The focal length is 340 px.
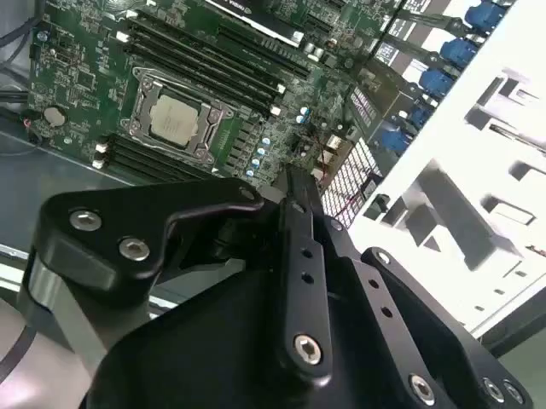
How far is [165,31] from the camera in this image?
0.979ft

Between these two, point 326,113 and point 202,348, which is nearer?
point 202,348

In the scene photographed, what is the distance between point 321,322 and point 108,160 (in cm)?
35.0

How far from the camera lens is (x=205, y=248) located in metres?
0.11

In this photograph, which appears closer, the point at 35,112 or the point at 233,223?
the point at 233,223

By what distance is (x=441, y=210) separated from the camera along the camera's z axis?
34.7 cm

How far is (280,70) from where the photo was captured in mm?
313

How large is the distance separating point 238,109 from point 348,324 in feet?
0.92

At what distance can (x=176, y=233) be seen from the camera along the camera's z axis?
9.4 cm

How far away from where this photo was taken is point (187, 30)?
0.981ft

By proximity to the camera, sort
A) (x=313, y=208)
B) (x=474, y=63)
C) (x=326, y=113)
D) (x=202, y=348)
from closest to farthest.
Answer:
1. (x=202, y=348)
2. (x=313, y=208)
3. (x=474, y=63)
4. (x=326, y=113)

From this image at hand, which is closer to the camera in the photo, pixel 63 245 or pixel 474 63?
pixel 63 245

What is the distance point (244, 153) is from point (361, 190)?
0.525 ft

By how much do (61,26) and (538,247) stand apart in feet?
1.96

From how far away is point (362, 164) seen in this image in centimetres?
26.6

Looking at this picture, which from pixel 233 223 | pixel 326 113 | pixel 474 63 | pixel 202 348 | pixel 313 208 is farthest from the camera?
pixel 326 113

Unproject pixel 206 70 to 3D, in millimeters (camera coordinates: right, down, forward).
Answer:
(-61, -123, 315)

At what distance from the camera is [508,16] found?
154mm

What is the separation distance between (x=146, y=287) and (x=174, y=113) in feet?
0.95

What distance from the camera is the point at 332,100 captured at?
1.073ft

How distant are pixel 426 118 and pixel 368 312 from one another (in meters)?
0.14

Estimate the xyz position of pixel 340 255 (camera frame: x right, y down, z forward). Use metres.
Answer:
(0.023, 0.018, 0.111)

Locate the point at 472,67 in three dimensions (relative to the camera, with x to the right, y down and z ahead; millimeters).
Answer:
(100, -67, 167)
